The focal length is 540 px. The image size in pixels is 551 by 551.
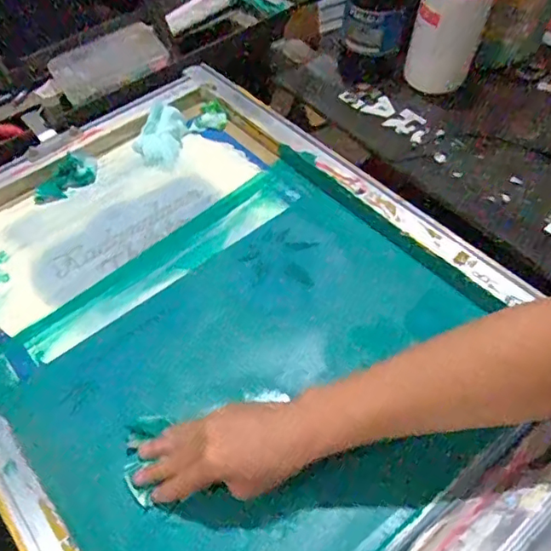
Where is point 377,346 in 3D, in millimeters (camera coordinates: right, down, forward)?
(107, 74, 565)

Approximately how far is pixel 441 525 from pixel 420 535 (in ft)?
0.062

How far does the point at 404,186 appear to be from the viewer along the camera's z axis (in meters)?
0.795

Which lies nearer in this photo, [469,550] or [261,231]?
[469,550]

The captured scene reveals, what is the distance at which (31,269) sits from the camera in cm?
64.0

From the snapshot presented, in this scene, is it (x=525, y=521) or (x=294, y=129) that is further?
(x=294, y=129)

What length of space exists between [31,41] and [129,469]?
69.4cm

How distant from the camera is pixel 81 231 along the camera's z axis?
0.678 metres

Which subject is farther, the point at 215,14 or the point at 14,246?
the point at 215,14

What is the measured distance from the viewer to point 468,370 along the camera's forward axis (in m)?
0.443

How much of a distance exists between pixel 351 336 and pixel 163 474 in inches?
9.55

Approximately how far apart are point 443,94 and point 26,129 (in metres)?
0.622

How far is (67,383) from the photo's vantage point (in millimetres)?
541

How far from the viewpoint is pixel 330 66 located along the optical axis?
0.863 m

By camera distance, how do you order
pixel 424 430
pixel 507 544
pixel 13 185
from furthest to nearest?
pixel 13 185
pixel 424 430
pixel 507 544

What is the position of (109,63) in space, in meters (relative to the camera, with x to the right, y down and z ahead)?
(-0.271, -0.345, 0.875)

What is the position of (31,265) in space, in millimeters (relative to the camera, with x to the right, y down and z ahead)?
(-299, -13, 645)

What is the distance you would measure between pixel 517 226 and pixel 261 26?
0.596 meters

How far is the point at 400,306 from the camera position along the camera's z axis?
1.925 feet

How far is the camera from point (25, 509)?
438 mm

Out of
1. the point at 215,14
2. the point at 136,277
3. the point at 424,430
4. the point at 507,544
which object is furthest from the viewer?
the point at 215,14

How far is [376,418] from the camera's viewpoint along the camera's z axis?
448mm

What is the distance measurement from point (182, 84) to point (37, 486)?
2.010 feet
